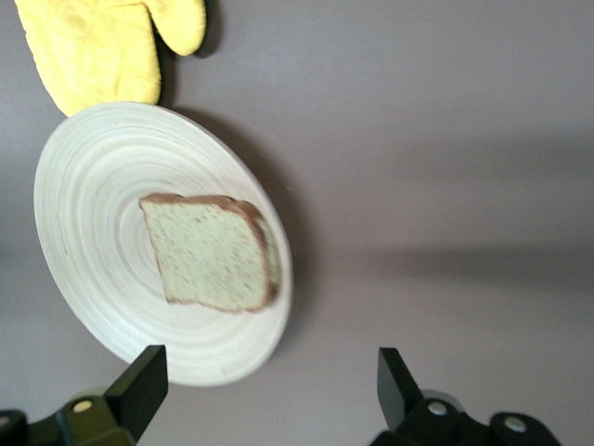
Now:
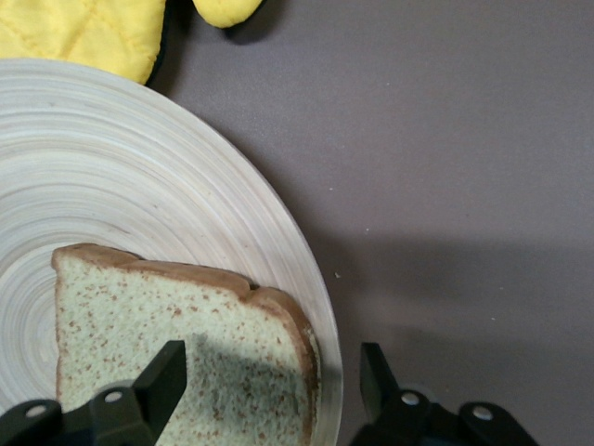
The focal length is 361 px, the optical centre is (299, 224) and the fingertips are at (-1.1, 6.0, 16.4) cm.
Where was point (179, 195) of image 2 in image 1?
[188, 159]
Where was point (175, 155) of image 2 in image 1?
[179, 138]
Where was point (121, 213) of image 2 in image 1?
[165, 173]
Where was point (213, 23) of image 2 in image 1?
[182, 54]
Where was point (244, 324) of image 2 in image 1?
[227, 221]
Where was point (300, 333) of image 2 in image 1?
[251, 221]
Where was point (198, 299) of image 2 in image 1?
[205, 212]
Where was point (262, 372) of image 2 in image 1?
[240, 244]
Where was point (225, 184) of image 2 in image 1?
[205, 150]
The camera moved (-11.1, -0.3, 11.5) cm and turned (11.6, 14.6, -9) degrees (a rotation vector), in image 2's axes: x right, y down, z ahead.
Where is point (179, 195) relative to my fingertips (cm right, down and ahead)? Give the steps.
In image 1: (188, 159)
Lens distortion: small
Without the rotation = (188, 159) rotated by (-11.6, -14.6, 9) degrees = (88, 204)
Disparity in x = 88 - 179 = -91 px
Pixels from centre = 88 - 299 = -211 px
Depth = (focal length × move right - pixels from centre × move ahead) / disparity = (361 × (-11.1) - (-211) × 11.5) / (-91) = (-4007.1 - (-2426.5)) / (-91) = -1580.6 / (-91) = 17.4 cm
Right of the camera = (x - centre x) × depth / focal length = (179 - 299) × 17.4 / 361 = -5.8 cm
Down from the camera = (y - centre y) × depth / focal length = (195 - 224) × 17.4 / 361 = -1.4 cm
Offset = (right, down, depth) - fingertips = (-5.8, -1.4, 17.4) - (-1.1, 6.0, 16.4) = (-4.7, -7.4, 1.0) cm
Between the fingers? no
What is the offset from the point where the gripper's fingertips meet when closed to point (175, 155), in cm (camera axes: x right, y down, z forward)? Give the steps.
In image 1: (179, 138)
Lens distortion: small
Without the rotation = (179, 138) rotated by (-11.6, -14.6, 9) degrees = (83, 180)
Disparity in x = 83 - 175 = -92 px
Pixels from centre = 83 - 299 = -216 px
Depth = (focal length × move right - pixels from centre × move ahead) / disparity = (361 × (-11.1) - (-216) × 11.5) / (-92) = (-4007.1 - (-2484)) / (-92) = -1523.1 / (-92) = 16.6 cm
Right of the camera = (x - centre x) × depth / focal length = (175 - 299) × 16.6 / 361 = -5.7 cm
Down from the camera = (y - centre y) × depth / focal length = (155 - 224) × 16.6 / 361 = -3.2 cm
Offset = (right, down, depth) - fingertips = (-5.7, -3.2, 16.6) - (-1.1, 6.0, 16.4) = (-4.6, -9.2, 0.2) cm
Between the fingers? no
